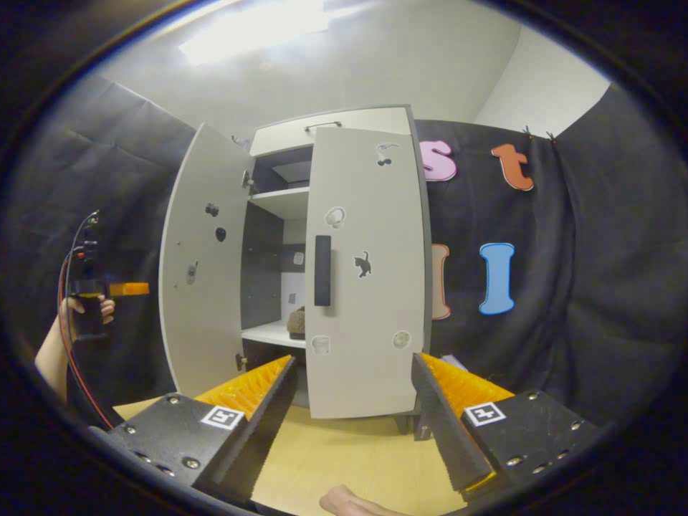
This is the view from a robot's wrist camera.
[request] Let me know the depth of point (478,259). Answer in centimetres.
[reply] around 78.9 centimetres
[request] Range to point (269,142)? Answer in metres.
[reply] around 0.648 metres
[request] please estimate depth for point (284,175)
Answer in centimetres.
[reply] around 82.4 centimetres
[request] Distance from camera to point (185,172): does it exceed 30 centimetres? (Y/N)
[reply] Y
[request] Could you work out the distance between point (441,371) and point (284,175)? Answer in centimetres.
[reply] around 88.6 centimetres
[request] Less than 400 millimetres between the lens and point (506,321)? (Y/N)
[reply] N
